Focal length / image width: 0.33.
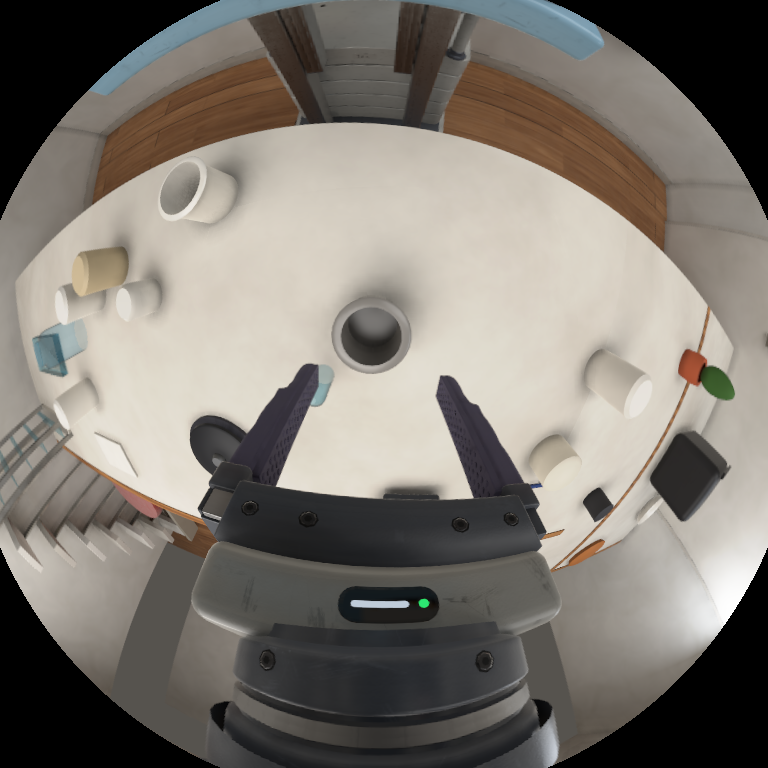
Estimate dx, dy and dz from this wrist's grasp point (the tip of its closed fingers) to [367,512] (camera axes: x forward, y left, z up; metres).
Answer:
(-0.112, 0.000, -0.033)

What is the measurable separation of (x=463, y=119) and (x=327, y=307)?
1.258 metres

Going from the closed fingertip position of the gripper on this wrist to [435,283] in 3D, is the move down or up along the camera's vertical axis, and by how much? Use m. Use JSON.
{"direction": "up", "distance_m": 0.148}

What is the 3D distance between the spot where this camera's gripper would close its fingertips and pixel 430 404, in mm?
290

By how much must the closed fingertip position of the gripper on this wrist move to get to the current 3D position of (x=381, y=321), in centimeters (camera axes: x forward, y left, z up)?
(19.8, 0.0, 9.1)

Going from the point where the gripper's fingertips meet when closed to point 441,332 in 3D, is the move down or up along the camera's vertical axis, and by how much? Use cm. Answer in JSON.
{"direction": "up", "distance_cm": 7.9}

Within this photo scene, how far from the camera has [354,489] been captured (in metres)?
0.540

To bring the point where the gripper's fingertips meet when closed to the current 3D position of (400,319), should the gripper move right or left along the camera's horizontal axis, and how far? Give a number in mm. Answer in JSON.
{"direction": "right", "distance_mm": 23}

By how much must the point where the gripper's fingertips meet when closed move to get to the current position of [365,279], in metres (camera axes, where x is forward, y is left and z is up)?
(0.179, 0.024, 0.151)

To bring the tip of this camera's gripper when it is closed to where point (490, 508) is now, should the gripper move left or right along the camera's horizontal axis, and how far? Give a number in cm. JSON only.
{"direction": "right", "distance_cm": 3.2}

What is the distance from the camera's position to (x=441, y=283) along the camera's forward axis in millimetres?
351

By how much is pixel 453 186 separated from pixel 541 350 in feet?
1.048

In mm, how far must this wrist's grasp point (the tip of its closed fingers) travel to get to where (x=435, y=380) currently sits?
270

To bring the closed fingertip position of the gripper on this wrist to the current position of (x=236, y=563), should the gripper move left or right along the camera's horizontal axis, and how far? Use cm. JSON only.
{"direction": "left", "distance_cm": 2.7}

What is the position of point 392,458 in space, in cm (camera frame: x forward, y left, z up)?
(49.8, -1.7, -15.2)

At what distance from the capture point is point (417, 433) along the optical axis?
471mm

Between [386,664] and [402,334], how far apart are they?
29.6cm

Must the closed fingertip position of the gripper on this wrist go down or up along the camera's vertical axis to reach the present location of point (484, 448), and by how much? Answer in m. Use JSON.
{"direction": "down", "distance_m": 0.030}

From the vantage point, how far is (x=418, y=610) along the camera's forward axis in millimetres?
33

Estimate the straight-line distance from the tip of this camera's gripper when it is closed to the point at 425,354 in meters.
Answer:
0.248
